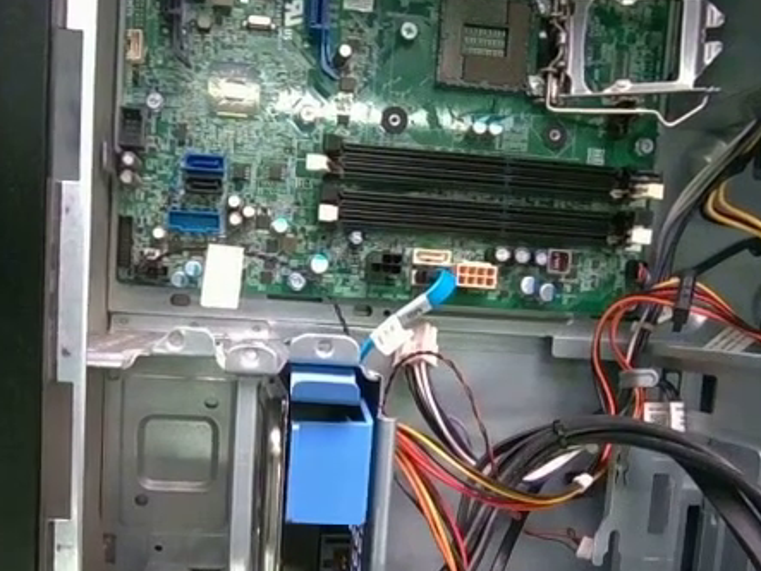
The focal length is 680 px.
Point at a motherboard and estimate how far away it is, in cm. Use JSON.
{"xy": [334, 114], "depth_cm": 29.7}
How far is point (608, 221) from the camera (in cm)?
30.7
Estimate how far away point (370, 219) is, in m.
0.297
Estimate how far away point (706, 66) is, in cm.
28.6
